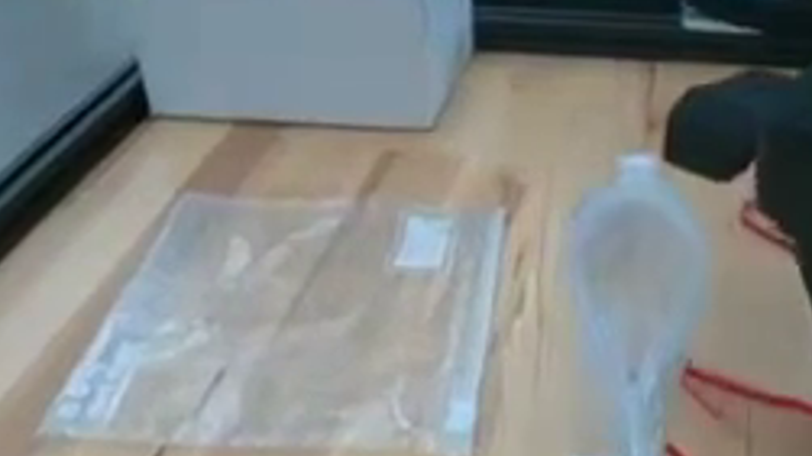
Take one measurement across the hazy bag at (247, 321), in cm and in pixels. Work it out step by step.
Actual span: about 15.7 cm
Opposite edges: (110, 315), (488, 334)
Span in the image = sqrt((488 - 110)^2 + (334 - 315)^2) = 378 px
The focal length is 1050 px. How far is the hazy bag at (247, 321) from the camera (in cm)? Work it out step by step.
Depth = focal length * actual span / span in the image = 1050 * 15.7 / 378 = 43.6 cm
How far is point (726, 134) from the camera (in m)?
0.345
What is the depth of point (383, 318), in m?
0.423
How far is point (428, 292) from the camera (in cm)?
43.7
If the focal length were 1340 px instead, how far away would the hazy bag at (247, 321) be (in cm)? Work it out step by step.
Depth = focal length * actual span / span in the image = 1340 * 15.7 / 378 = 55.7 cm
